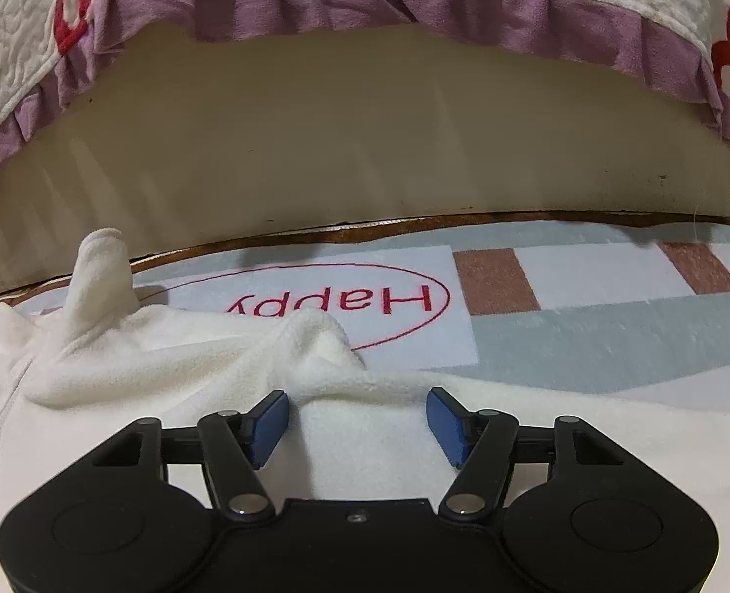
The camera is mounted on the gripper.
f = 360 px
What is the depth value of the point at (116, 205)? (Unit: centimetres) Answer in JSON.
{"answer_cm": 28.8}
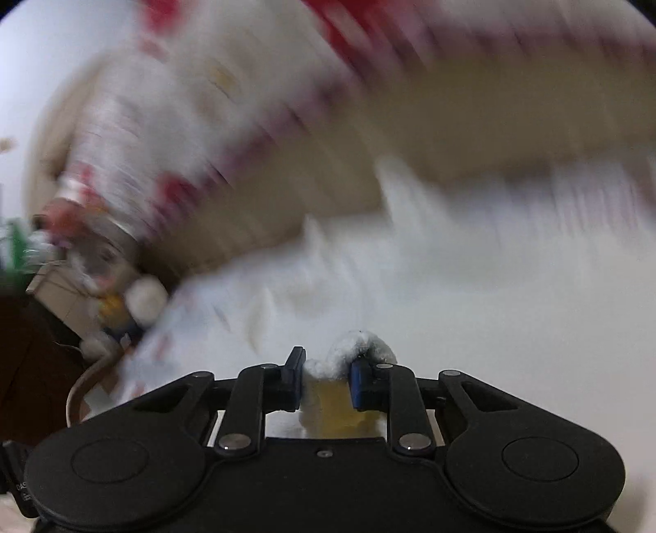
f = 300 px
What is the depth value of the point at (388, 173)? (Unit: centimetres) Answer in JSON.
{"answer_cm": 30.4}
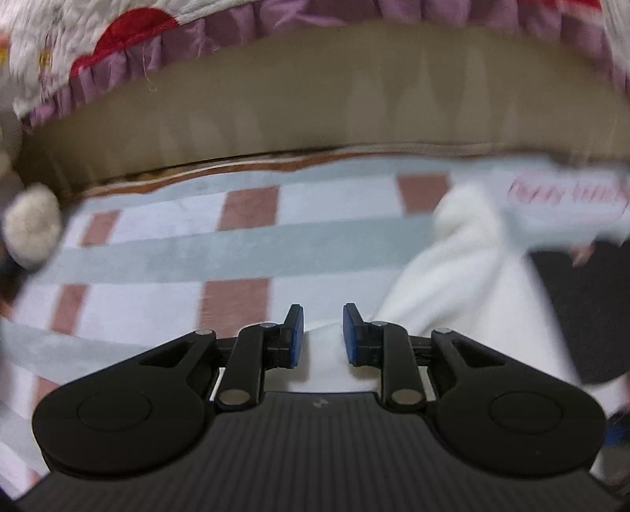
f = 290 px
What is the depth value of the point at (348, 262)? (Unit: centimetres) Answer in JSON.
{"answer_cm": 26.1}
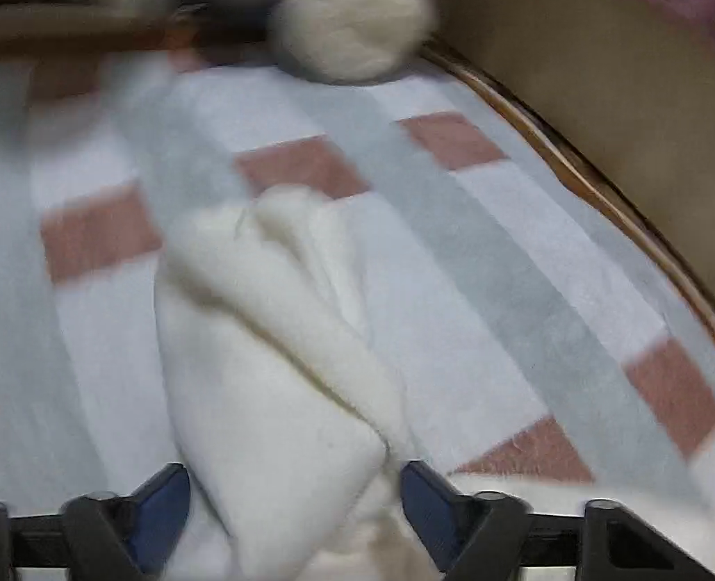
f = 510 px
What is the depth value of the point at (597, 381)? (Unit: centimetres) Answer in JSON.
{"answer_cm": 25.7}
